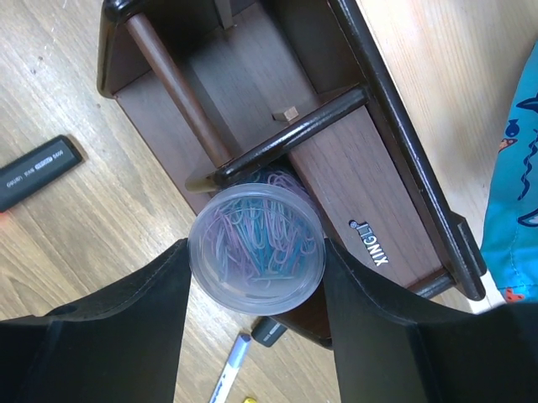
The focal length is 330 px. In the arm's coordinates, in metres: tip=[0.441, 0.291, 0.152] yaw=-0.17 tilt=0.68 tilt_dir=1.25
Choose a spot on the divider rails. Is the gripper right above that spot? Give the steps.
Divider rails: at (294, 126)
Going straight down, the gripper lands at: (257, 244)
Error right in the picture: about 0.016 m
Error up in the picture: about 0.053 m
Picture right, in the arm's axes = (cos(yaw), sin(yaw)) = (cos(-0.17), sin(-0.17)) = (0.986, -0.169)
Picture up, in the arm's axes = (-sin(yaw), cos(yaw)) = (0.169, 0.986)
Move = error right * picture right + error up * picture up = 0.016 * (0.986, -0.169) + 0.053 * (0.169, 0.986) = (0.025, 0.050) m
Goal = tip + move = (0.441, 0.291) + (0.025, 0.050) = (0.466, 0.341) m
Length of the move = sqrt(0.025^2 + 0.050^2) = 0.056 m
Lined up (within 0.02 m)? 0.056 >= 0.02, so no
